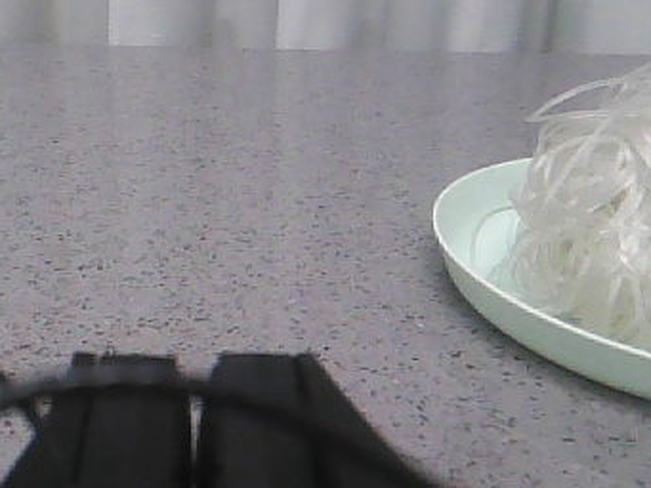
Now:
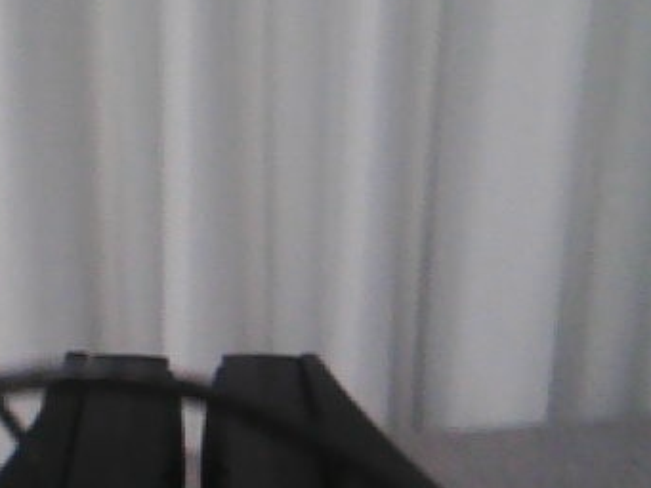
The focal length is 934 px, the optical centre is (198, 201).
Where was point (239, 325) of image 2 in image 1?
out of view
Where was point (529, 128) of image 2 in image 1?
out of view
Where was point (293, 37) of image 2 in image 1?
out of view
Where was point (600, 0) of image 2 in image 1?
out of view
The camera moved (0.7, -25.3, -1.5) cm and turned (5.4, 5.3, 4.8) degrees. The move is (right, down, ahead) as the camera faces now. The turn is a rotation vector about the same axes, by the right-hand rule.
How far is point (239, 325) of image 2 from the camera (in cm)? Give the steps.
Same point in image 1: out of view, so can't triangulate
Depth by eye ≈ 72.2 cm
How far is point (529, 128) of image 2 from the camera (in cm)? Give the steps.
Same point in image 1: out of view, so can't triangulate
Depth by eye ≈ 67.1 cm
